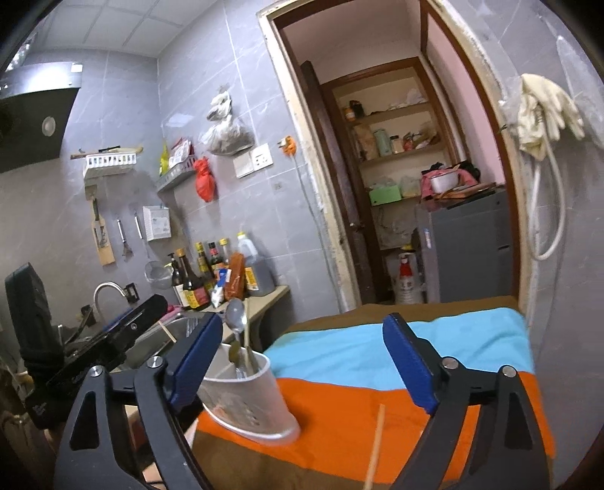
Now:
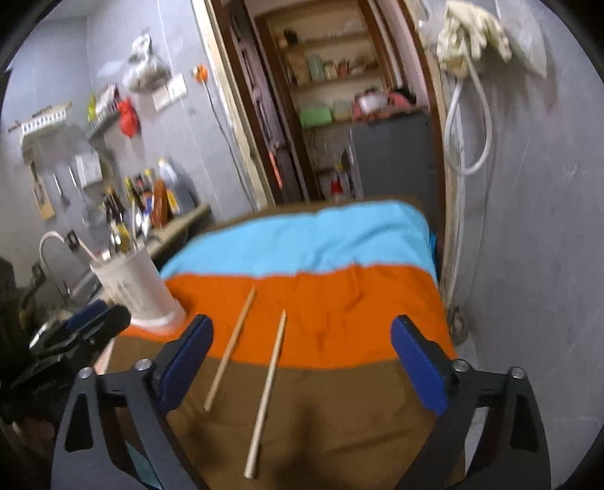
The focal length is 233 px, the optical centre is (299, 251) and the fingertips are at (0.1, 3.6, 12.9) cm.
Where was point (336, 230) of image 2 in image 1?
[457, 340]
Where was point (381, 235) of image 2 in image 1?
[497, 344]
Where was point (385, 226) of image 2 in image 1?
[500, 335]
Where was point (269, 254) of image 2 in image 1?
[391, 365]
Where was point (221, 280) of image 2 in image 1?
[339, 392]
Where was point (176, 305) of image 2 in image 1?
[293, 420]
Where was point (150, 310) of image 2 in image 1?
[265, 425]
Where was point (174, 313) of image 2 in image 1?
[290, 430]
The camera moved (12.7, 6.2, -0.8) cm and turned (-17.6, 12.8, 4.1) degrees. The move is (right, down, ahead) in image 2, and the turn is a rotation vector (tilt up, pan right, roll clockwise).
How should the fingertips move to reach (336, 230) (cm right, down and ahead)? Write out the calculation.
In image 1: (457, 340)
Lens distortion: too large to triangulate
Depth by eye: about 37.8 cm
Right of the camera = (x - centre x) * depth / focal length = (336 - 299) * 37.8 / 233 = 6.0 cm
Down from the camera = (y - centre y) * depth / focal length = (230 - 251) * 37.8 / 233 = -3.4 cm
Offset = (right, down, depth) - fingertips = (6.0, -3.4, 37.8) - (0.1, 3.6, 12.9) = (5.9, -7.0, 24.9) cm
Is that point where the fingertips would close? no
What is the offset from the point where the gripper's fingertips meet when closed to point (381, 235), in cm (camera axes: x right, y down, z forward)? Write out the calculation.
In image 1: (497, 344)
Lens distortion: too large to triangulate
Depth by eye: about 34.4 cm
Right of the camera: about 12.6 cm
Down from the camera: about -2.6 cm
Offset = (right, down, depth) - fingertips = (12.6, -2.6, 34.4) - (0.1, 3.6, 12.9) = (12.5, -6.2, 21.5) cm
Is that point where the fingertips would close? no
